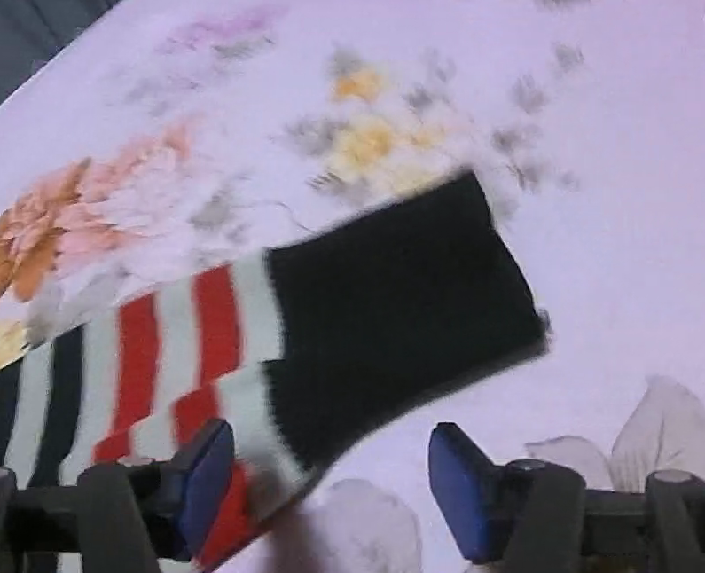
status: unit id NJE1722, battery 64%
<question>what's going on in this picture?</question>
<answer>a striped knitted item with a plain black end is lying on a pale floral cloth, with two gripper fingers reaching in from the bottom.</answer>
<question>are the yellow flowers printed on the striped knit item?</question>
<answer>no, the yellow flowers are on the cloth underneath it.</answer>
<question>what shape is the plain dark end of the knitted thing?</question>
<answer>it's roughly rectangular.</answer>
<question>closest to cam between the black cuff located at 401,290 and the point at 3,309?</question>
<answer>The black cuff located at 401,290.</answer>
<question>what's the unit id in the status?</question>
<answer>the unit id is NJE1722.</answer>
